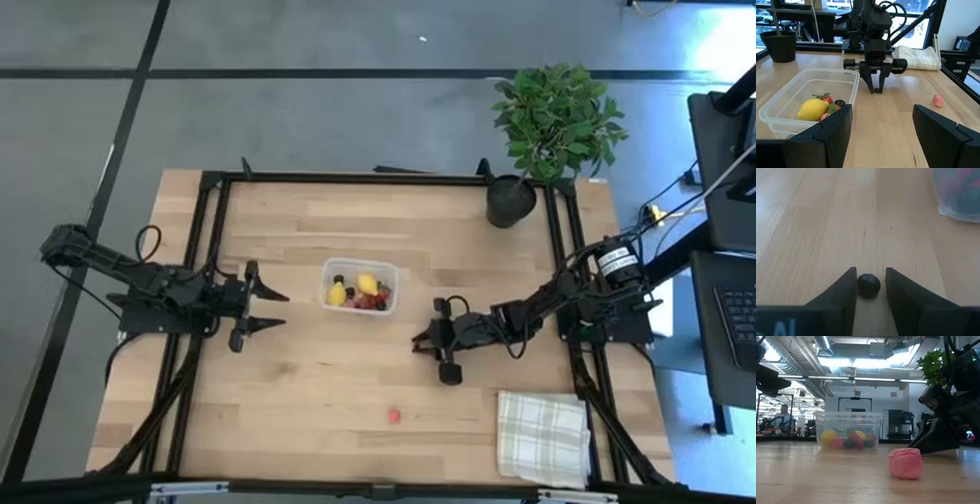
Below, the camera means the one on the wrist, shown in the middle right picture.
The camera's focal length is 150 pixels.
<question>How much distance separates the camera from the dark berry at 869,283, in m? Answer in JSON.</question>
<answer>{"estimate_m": 0.097}</answer>
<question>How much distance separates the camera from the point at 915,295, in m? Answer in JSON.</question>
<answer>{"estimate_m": 0.069}</answer>
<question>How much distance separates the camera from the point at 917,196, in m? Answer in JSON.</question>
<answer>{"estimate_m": 0.181}</answer>
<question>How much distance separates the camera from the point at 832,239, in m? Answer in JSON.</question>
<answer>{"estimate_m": 0.135}</answer>
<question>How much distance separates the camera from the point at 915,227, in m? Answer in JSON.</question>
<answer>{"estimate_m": 0.148}</answer>
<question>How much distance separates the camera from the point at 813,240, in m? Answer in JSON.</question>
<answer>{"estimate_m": 0.133}</answer>
